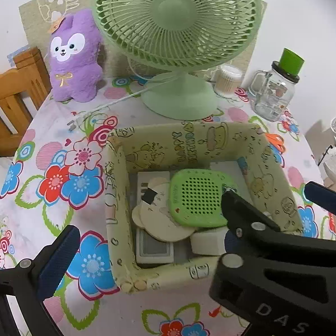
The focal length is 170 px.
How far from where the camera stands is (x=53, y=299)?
14.8cm

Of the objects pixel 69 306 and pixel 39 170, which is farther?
pixel 39 170

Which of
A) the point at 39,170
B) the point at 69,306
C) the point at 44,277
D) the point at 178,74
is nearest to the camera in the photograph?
the point at 44,277

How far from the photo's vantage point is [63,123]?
31.0cm

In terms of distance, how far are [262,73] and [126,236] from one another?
16.60 inches

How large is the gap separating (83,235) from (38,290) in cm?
17.2

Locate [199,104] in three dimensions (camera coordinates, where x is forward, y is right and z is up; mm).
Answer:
(346, 68, 133)

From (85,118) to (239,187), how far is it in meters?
0.310

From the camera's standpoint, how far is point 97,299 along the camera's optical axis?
0.163 m

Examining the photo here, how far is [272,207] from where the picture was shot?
18.7 cm

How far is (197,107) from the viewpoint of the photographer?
344 millimetres

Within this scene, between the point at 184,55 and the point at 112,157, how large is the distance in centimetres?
16.4

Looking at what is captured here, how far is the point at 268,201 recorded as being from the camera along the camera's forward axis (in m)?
0.194

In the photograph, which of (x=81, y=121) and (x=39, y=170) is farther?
(x=81, y=121)

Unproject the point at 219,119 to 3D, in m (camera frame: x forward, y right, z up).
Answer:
(0.349, 0.110, 0.102)

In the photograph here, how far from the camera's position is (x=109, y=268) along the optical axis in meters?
0.188

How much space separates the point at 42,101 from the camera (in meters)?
0.390

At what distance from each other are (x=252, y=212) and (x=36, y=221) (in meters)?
0.279

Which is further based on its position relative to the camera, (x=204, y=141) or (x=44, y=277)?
(x=204, y=141)

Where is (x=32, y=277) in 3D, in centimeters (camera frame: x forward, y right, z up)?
(5.0, -6.2, -5.1)

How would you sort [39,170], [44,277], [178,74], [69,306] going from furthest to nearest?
1. [178,74]
2. [39,170]
3. [69,306]
4. [44,277]

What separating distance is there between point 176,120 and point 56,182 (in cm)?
24.9

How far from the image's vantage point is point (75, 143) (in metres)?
0.285
